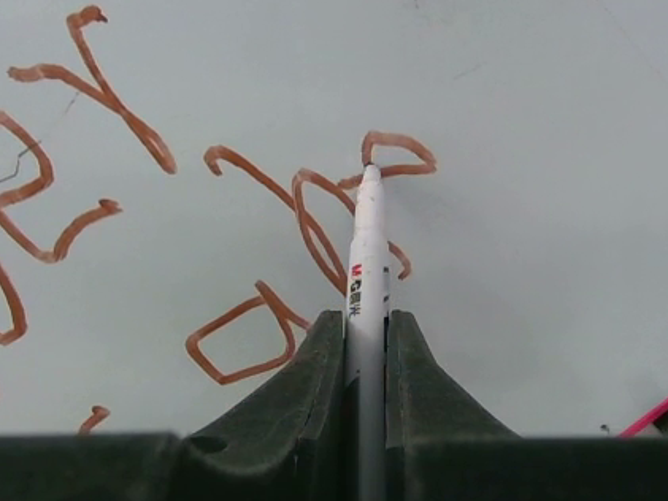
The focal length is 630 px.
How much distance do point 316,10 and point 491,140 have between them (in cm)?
6.4

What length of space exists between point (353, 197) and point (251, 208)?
30 millimetres

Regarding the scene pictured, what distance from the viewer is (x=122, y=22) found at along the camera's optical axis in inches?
6.04

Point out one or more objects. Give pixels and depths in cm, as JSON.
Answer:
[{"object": "white marker", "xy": [365, 233], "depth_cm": 15.7}]

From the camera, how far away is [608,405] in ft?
0.826

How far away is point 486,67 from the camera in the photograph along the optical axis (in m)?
0.172

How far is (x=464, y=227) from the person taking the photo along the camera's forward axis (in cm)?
19.7

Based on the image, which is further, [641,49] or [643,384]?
[643,384]

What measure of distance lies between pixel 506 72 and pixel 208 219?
0.312 ft

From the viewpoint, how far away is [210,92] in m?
0.164

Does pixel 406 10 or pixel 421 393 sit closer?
pixel 421 393

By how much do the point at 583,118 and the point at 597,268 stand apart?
5.9 cm

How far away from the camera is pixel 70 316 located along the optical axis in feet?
0.627

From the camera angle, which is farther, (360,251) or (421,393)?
(360,251)

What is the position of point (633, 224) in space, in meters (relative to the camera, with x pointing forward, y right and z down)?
(0.208, 0.105, -0.009)

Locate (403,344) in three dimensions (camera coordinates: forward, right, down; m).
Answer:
(0.116, 0.013, 0.018)

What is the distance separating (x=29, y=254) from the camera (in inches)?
7.08

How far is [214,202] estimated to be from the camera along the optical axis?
0.591 feet
